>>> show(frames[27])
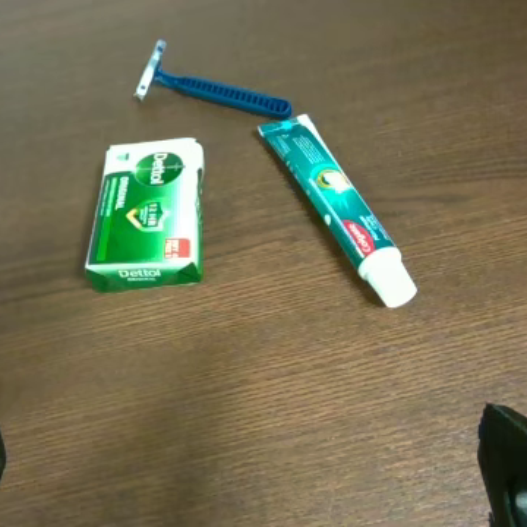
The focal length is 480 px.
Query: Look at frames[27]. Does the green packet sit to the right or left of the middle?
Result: Left.
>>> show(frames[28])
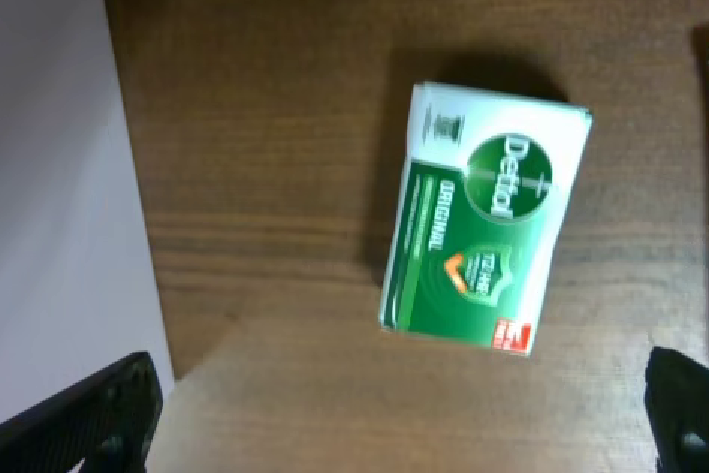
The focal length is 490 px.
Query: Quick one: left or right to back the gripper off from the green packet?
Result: Left.
